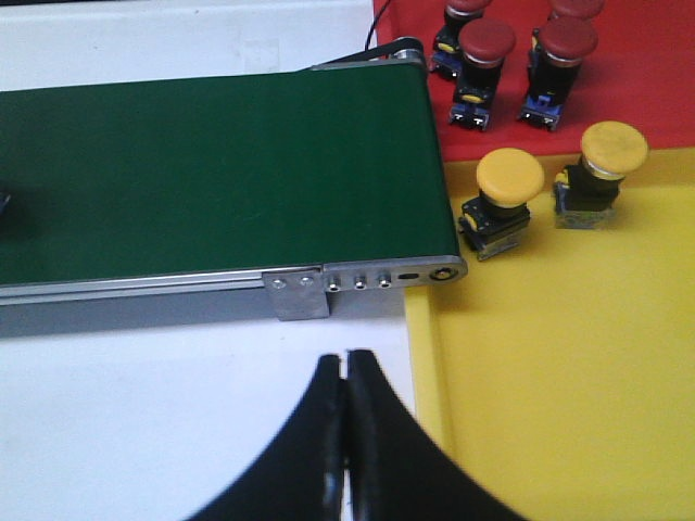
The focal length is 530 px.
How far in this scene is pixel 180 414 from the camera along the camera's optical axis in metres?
0.326

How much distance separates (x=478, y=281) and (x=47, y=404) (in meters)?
0.283

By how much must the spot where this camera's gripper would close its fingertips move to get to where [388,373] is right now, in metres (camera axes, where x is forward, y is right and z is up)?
(0.217, 0.025, -0.047)

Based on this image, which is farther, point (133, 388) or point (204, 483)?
point (133, 388)

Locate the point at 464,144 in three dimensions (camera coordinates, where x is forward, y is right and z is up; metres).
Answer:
(0.381, 0.086, 0.073)

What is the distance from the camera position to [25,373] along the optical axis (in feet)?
1.122

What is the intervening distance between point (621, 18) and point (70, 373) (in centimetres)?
52.4

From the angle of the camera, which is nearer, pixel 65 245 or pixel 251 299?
pixel 65 245

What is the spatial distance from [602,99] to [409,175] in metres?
0.217

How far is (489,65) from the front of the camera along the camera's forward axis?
0.366 metres

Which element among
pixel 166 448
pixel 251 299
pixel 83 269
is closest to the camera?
pixel 83 269

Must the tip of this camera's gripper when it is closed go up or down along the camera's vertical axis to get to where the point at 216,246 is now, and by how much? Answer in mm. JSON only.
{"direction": "up", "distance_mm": 32}

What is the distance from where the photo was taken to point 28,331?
0.356m

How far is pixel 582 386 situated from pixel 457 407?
0.075 m

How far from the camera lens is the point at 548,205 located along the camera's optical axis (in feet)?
1.259

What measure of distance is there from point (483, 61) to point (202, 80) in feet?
0.622

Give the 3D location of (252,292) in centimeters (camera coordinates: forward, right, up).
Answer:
(36.3, -6.2, -3.0)

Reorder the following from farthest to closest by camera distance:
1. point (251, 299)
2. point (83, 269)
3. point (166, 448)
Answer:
1. point (251, 299)
2. point (166, 448)
3. point (83, 269)

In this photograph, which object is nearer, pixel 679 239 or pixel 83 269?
pixel 83 269

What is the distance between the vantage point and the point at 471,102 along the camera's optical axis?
15.66 inches

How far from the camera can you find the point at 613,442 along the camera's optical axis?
0.305 metres

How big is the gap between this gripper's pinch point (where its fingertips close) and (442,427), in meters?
0.191

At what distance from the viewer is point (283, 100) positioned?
35.1 centimetres

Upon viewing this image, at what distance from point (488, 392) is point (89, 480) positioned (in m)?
0.238

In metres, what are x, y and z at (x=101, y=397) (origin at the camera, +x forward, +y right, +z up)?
(0.333, -0.150, -0.093)

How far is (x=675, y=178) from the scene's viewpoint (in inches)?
15.12

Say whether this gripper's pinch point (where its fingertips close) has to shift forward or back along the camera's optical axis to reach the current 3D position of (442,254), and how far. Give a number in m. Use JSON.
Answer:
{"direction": "forward", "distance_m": 0.174}
